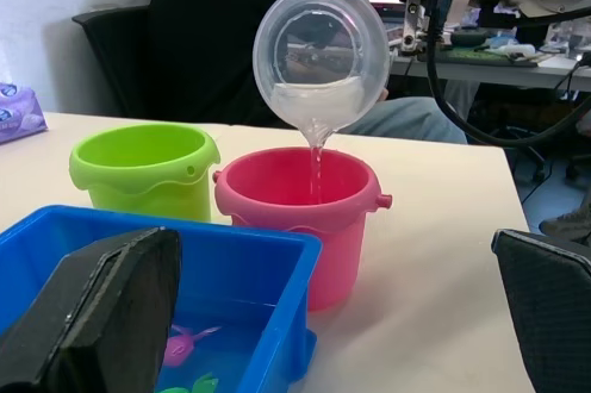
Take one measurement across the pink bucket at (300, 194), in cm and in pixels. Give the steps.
True size ≈ 11.1 cm
Opposite edges: (261, 151), (359, 259)
Apparent size = sqrt((359 - 261)^2 + (259 - 151)^2) = 146 px
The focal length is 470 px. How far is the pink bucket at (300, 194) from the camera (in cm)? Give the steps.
Depth = focal length * true size / apparent size = 470 * 11.1 / 146 = 35.7 cm
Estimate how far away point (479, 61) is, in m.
1.101
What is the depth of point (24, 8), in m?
0.785
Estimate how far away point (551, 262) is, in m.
0.078
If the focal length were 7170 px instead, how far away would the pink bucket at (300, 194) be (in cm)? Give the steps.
Depth = focal length * true size / apparent size = 7170 * 11.1 / 146 = 545.1 cm
